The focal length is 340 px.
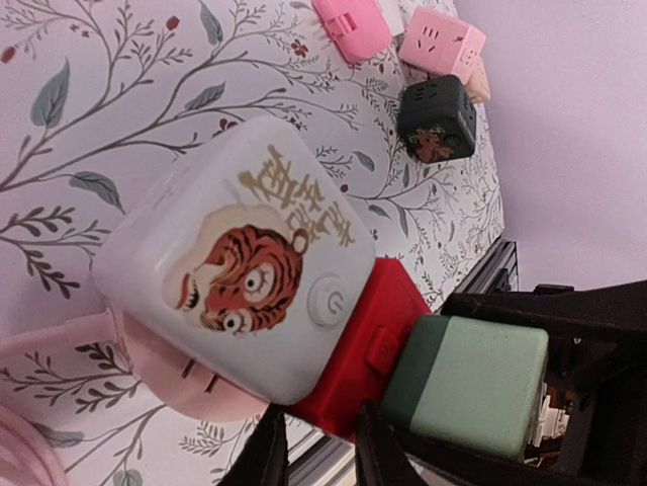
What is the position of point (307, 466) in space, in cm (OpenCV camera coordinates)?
(-0.9, 15.5, 20.0)

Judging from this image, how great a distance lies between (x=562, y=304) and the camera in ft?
0.28

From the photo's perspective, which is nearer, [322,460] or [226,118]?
[226,118]

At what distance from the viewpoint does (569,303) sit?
0.275ft

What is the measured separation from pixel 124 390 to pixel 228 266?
10.4 cm

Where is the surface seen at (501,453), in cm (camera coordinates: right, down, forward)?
(4.6, 5.5, 6.8)

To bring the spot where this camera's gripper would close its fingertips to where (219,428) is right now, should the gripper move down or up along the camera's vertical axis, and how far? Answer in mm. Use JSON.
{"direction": "down", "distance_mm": 44}

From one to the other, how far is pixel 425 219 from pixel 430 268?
0.158 ft

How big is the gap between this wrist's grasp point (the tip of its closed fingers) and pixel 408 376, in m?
0.03

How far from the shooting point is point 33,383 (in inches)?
3.66

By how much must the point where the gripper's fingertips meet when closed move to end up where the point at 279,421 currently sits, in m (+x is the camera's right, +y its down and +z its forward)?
(-0.011, -0.006, -0.013)

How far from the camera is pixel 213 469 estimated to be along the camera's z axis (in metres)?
0.15

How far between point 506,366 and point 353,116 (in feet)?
0.67

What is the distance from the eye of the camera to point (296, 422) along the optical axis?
0.624ft

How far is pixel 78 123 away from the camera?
0.366 feet

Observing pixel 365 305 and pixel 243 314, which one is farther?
pixel 365 305

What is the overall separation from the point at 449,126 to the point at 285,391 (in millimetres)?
249

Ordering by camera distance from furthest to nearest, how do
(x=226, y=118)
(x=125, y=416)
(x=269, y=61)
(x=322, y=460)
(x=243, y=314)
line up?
(x=322, y=460) > (x=269, y=61) > (x=226, y=118) > (x=125, y=416) > (x=243, y=314)

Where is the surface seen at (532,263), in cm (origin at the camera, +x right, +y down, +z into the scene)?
(43.3, 5.2, 61.3)

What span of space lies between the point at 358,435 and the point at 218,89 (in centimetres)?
16.5

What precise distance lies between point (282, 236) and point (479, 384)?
0.218 feet

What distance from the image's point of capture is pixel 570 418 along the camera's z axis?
0.10m

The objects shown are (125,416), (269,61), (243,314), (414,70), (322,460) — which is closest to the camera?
(243,314)

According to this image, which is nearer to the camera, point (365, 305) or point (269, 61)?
point (365, 305)

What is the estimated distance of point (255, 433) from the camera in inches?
2.86

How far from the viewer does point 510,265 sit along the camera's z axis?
576 millimetres

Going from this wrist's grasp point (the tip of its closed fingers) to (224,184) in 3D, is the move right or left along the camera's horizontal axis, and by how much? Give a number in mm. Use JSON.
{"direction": "left", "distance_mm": 19}
